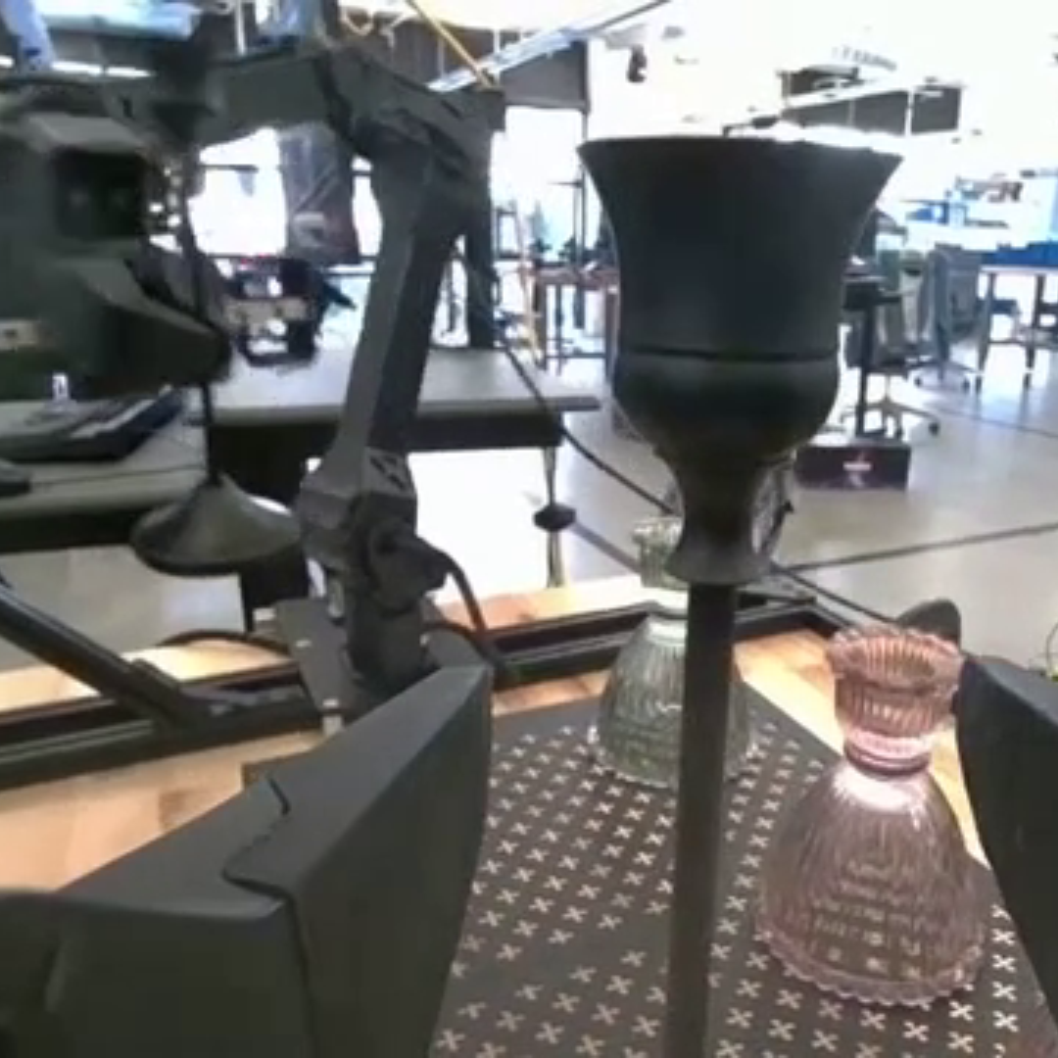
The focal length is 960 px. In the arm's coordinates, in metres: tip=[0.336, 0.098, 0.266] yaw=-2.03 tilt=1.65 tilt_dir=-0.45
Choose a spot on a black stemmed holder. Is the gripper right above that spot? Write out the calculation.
Black stemmed holder: at (733, 210)
Going straight down, the gripper lands at: (731, 701)
Error right in the image ≈ -0.002 m
Error up in the image ≈ -0.007 m (measured parallel to the ground, though from here the point appears above the landing spot)
Image right, in the arm's axes = (cos(yaw), sin(yaw)) = (cos(-2.03), sin(-2.03)) = (-0.443, -0.896)
Image up, in the arm's axes = (-sin(yaw), cos(yaw)) = (0.896, -0.443)
Move = error right * image right + error up * image up = -0.002 * (-0.443, -0.896) + (-0.007) * (0.896, -0.443) = (-0.005, 0.005) m
New position = tip + move = (0.336, 0.098) + (-0.005, 0.005) = (0.331, 0.103) m
Distance to move = sqrt((-0.005)^2 + 0.005^2) = 0.007 m
Lined up (within 0.02 m)? 0.007 < 0.02, so yes
